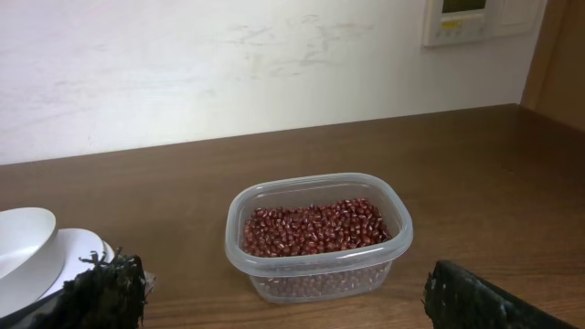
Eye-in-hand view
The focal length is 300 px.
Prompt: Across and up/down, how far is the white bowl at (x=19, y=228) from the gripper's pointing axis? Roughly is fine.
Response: left 275 millimetres, down 113 millimetres

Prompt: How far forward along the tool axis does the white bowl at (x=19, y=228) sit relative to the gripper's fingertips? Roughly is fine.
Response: 170 millimetres

